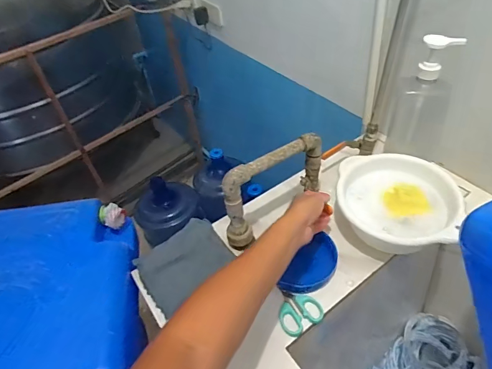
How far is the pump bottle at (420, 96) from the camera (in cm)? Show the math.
Edges: (440, 34), (406, 154)
Actual size ≈ 22.4 cm
Size in the image = √((440 - 406)² + (154 - 34)²) = 125 px
Focal length ≈ 360 px
Depth = focal length · actual size / size in the image = 360 · 22.4 / 125 = 64.5 cm
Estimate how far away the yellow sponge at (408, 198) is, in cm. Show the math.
Edges: (382, 200), (427, 200)
Actual size ≈ 8.1 cm
Size in the image = 427 - 382 = 45 px
Depth = focal length · actual size / size in the image = 360 · 8.1 / 45 = 64.8 cm
